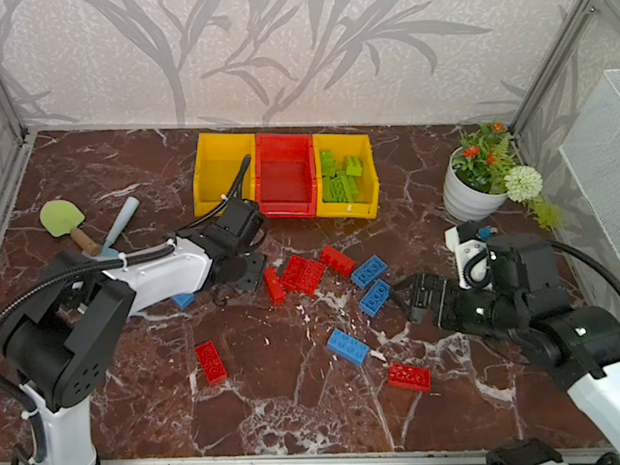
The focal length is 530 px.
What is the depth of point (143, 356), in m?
0.891
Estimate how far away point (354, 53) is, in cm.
112.4
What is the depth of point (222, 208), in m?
0.779
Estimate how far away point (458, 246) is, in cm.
70.6
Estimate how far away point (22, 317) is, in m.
0.511
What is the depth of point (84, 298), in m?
0.544
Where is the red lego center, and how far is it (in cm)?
(302, 274), 96.8 cm
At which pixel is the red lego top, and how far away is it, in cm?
(333, 258), 98.6 cm
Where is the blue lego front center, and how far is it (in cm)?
(347, 346), 88.6 cm
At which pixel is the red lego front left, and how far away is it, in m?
(208, 355), 0.873 m
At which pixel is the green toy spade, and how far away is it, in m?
(58, 217), 1.072 m
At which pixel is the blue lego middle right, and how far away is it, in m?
(374, 301), 0.934 m
